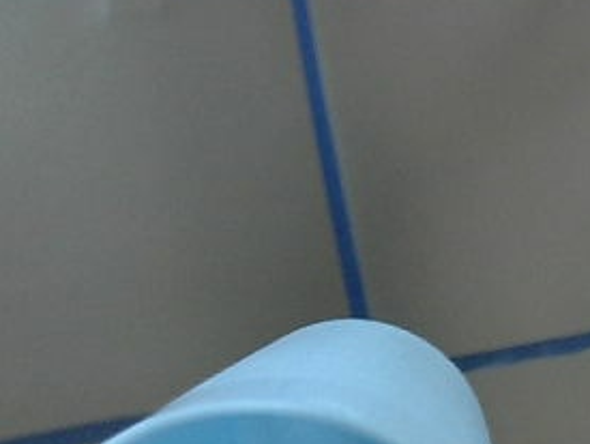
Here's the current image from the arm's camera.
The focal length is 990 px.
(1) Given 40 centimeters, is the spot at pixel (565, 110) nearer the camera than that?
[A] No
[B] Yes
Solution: [A]
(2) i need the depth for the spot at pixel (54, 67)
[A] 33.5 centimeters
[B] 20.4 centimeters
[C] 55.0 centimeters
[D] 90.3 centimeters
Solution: [C]
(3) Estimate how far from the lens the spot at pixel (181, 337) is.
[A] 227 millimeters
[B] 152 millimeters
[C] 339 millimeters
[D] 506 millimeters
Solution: [D]
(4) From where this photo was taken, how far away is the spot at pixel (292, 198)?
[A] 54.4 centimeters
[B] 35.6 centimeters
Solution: [A]
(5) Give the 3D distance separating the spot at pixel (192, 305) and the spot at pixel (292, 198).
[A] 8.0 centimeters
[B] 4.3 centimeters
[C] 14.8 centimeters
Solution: [A]
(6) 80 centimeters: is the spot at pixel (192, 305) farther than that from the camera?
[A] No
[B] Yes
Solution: [A]
